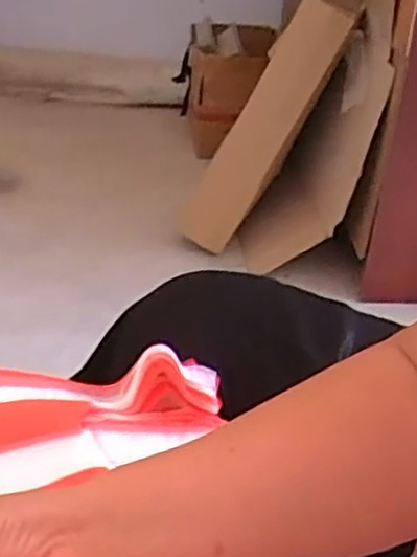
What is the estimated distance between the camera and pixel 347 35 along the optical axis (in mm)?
1423

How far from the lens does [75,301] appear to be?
1.526 metres

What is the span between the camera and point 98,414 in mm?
495

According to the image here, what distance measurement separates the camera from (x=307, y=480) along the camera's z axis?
1.154 ft

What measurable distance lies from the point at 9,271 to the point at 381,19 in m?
0.954

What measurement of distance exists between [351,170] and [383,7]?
1.006 ft

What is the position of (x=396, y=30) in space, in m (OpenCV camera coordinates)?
(0.335, -0.439, 1.298)

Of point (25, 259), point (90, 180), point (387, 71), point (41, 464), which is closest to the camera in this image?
point (41, 464)

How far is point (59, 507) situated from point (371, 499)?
0.151 m

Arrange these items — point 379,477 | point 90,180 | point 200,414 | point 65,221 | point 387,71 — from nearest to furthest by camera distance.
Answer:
point 379,477, point 200,414, point 387,71, point 65,221, point 90,180

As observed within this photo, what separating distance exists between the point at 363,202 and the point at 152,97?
1.303 meters

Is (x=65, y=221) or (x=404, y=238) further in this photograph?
(x=65, y=221)

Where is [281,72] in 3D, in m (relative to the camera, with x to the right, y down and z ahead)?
(0.149, -0.417, 1.489)

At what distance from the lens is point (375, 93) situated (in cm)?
140.6

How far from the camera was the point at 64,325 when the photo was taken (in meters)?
1.425

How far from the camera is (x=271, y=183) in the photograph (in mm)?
1620

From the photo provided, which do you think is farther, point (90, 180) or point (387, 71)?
point (90, 180)

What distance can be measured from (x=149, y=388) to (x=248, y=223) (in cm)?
117.0

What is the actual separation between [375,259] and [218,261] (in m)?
0.360

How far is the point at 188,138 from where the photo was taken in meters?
2.195

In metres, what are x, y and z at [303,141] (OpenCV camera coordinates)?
(0.204, -0.292, 1.561)

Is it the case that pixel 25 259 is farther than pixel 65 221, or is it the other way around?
pixel 65 221

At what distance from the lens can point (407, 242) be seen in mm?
1509
